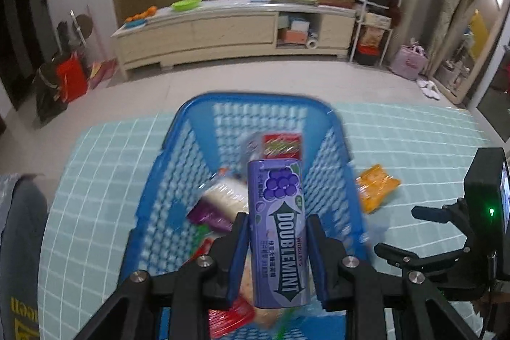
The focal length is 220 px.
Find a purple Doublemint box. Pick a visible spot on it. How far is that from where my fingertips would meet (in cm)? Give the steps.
Where the fingertips would meet: at (275, 219), depth ≈ 13.1 cm
Purple Doublemint box: at (278, 233), depth ≈ 10.1 cm
Ahead = object depth - fingertip depth = 10.1 - 13.1 = -3.0 cm
Right of the fingertips ≈ 0.1 cm
Down from the fingertips ≈ -0.1 cm
Total distance = √(ahead² + right² + down²) = √((-3.0)² + 0.1² + (-0.1)²) = 3.0 cm
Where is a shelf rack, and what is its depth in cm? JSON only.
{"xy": [374, 11], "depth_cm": 123.6}
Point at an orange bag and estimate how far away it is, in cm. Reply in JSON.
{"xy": [376, 188], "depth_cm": 31.5}
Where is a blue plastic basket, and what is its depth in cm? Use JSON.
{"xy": [164, 215], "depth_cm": 17.8}
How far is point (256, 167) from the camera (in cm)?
11.2
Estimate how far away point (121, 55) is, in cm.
112.2
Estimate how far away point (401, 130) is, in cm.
42.2
